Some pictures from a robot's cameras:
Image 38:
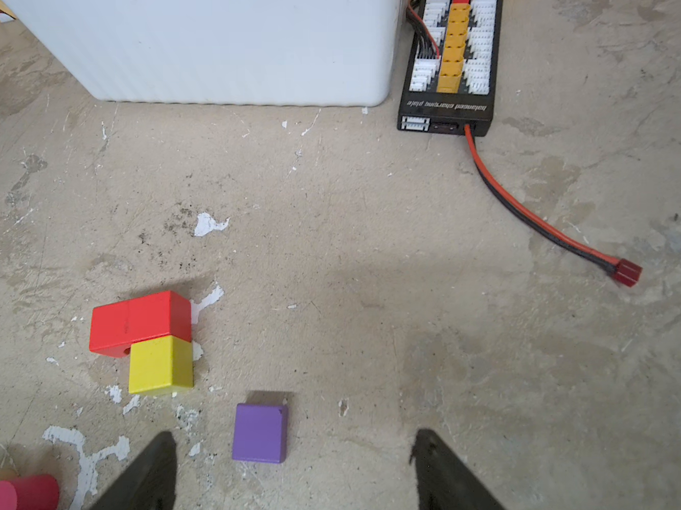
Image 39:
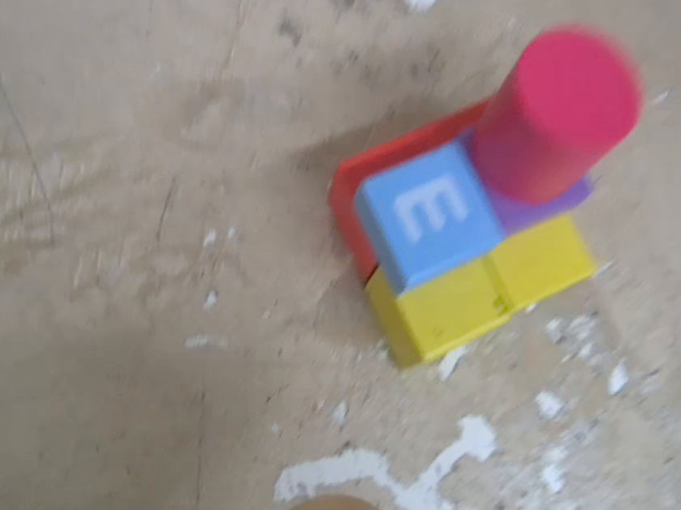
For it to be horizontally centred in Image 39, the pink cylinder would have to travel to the left.
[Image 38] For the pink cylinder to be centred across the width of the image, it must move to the right.
